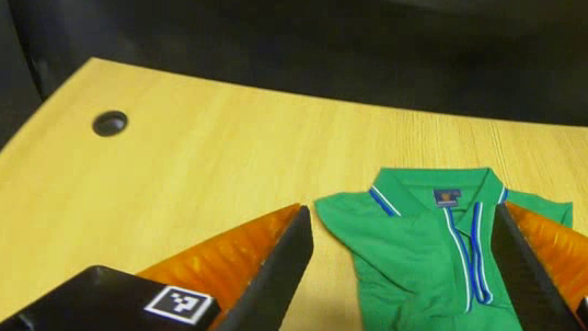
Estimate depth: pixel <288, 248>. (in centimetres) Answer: Its depth is about 13.2 cm.
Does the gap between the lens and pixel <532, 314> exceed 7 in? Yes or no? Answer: No
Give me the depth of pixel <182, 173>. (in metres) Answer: The depth is 0.447 m.
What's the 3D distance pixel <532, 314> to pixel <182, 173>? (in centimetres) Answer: Best guess: 42.2 cm.
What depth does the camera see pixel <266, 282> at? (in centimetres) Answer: Somewhere near 11.0 cm.
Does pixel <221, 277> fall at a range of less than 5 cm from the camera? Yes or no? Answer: No
